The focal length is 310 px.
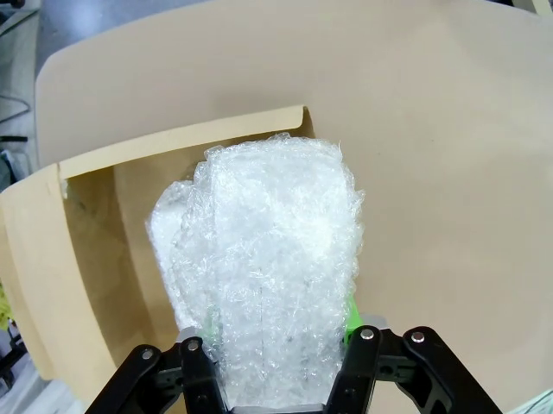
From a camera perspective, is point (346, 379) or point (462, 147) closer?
point (346, 379)

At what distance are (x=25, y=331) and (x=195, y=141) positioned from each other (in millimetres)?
327

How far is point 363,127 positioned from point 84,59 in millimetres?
293

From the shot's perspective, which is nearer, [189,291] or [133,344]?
[189,291]

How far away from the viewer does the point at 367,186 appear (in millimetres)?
279

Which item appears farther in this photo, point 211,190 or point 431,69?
point 431,69

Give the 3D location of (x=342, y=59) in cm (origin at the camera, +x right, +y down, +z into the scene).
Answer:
(5.8, -13.8, 25.9)

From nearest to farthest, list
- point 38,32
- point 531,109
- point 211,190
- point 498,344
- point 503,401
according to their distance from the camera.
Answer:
1. point 211,190
2. point 531,109
3. point 498,344
4. point 503,401
5. point 38,32

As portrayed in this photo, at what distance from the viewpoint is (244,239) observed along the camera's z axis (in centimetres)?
10.1

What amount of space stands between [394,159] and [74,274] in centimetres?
29.0

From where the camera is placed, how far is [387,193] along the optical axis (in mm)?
280

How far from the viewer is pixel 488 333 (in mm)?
308

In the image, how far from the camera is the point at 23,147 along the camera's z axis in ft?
3.640

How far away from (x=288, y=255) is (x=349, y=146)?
19.6cm

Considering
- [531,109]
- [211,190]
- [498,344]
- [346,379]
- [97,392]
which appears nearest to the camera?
[346,379]

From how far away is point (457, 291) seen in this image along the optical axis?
0.297 m

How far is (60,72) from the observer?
259 millimetres

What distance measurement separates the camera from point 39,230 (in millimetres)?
208

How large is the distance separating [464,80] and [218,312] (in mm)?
309

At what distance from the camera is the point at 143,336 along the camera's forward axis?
0.892 ft

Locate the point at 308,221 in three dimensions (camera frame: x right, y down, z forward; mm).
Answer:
(10, 3, 103)

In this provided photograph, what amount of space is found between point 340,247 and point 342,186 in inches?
0.85

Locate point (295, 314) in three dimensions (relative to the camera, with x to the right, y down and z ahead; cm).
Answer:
(0.5, 3.5, 10.3)
